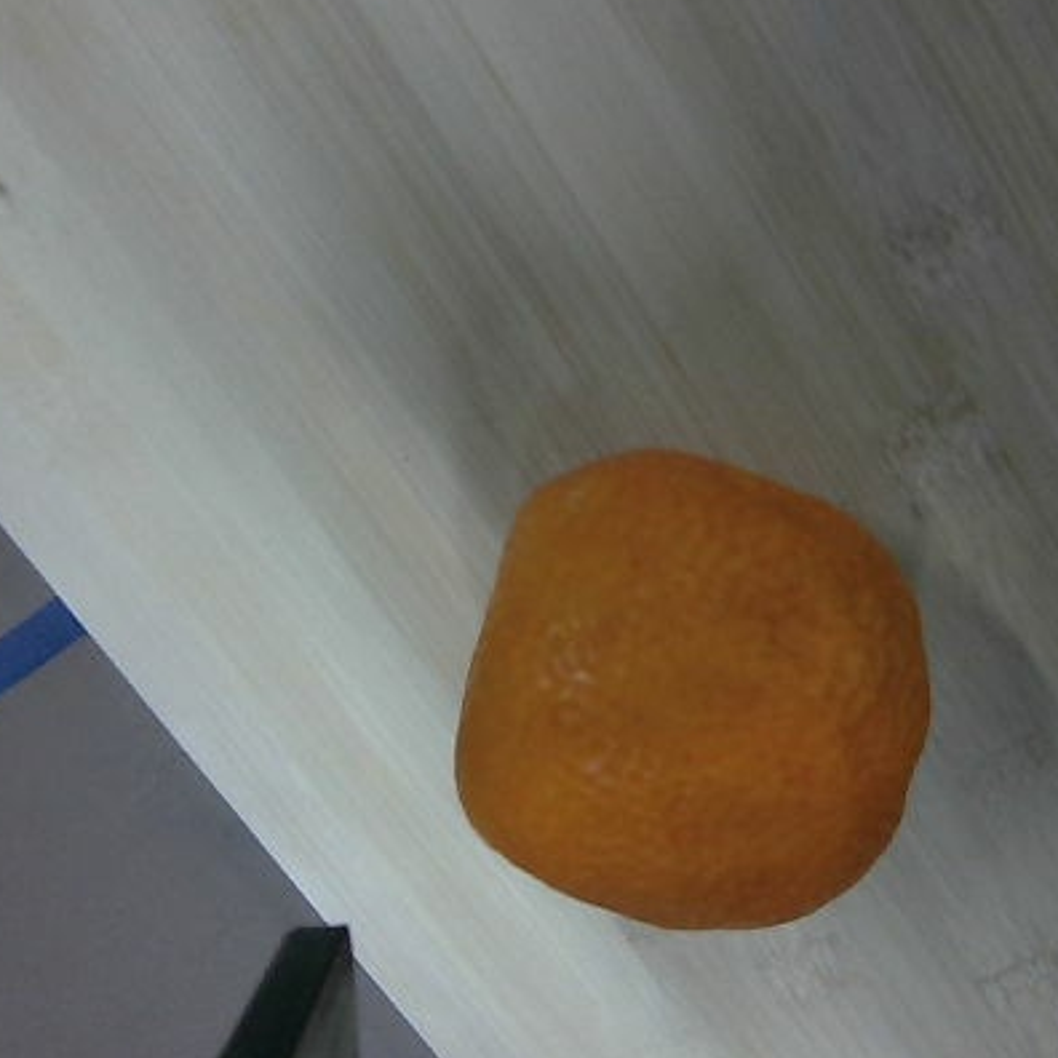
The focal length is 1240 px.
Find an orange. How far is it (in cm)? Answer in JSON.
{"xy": [693, 725], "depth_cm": 17.2}
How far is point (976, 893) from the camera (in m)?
0.245
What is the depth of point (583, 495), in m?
0.200
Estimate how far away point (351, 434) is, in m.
0.223
